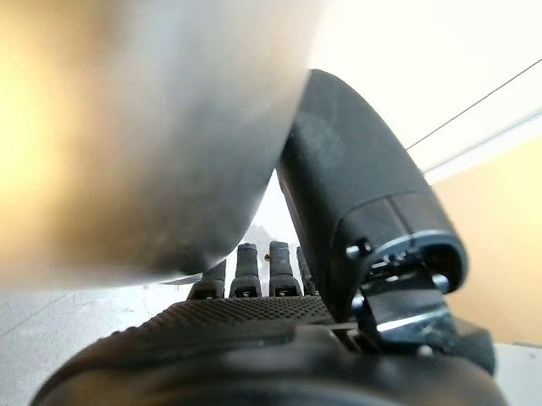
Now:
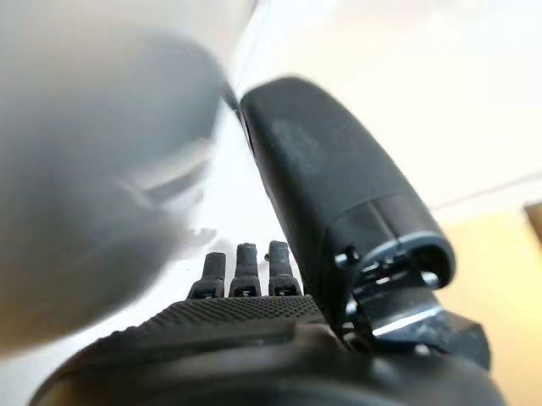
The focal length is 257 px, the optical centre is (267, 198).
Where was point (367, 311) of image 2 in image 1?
on the gripper
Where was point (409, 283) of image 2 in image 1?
on the gripper
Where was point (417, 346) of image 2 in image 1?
on the gripper
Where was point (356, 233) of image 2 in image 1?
on the gripper
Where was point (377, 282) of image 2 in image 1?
on the gripper
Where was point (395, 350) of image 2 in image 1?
on the gripper
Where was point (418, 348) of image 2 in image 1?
on the gripper
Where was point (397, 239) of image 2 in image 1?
on the gripper
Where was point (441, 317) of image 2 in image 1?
on the gripper
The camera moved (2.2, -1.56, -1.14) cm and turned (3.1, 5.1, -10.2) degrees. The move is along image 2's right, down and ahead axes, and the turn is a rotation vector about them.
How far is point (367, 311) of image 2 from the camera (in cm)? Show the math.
In image 1: it moves with the camera, so can't triangulate
Depth ≈ 4.5 cm
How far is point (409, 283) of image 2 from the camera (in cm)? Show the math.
In image 1: it moves with the camera, so can't triangulate
Depth ≈ 4.7 cm
